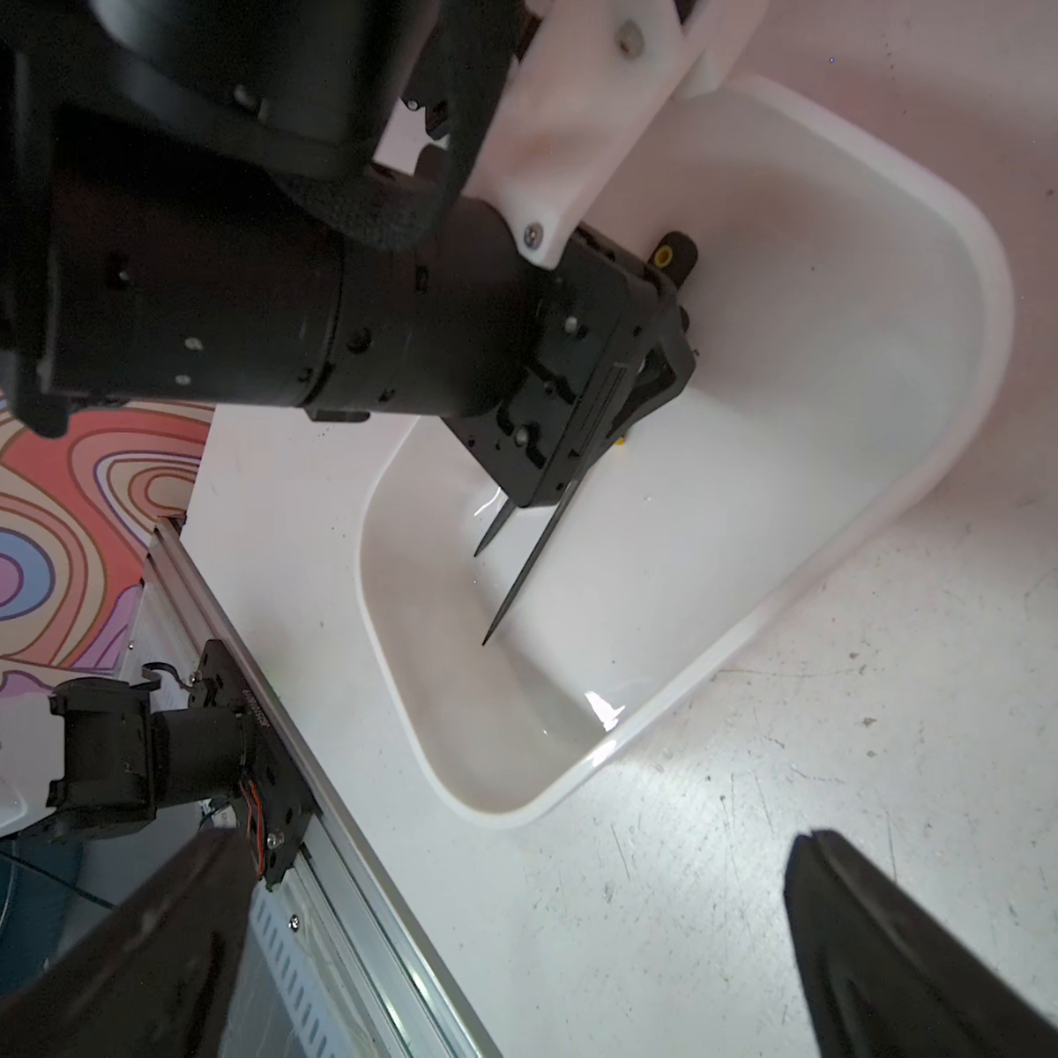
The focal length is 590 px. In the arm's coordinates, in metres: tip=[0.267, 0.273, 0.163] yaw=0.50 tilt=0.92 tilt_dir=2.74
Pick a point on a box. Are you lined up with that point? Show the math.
Box: at (993, 302)
Going straight down, the gripper lands at: (803, 756)
Offset right in the image ≈ 0.069 m
Offset up in the image ≈ 0.106 m
Image right, in the arm's axes = (cos(yaw), sin(yaw)) = (cos(0.50), sin(0.50)) = (0.878, 0.479)
Image up, in the arm's axes = (-sin(yaw), cos(yaw)) = (-0.479, 0.878)
Move = offset right × image right + offset up × image up = 0.069 × (0.878, 0.479) + 0.106 × (-0.479, 0.878) = (0.010, 0.126) m
New position = tip + move = (0.267, 0.273) + (0.010, 0.126) = (0.277, 0.399) m
Distance to move = √(0.010² + 0.126²) = 0.126 m
Lined up (within 0.02 m)? 0.126 ≥ 0.02, so no
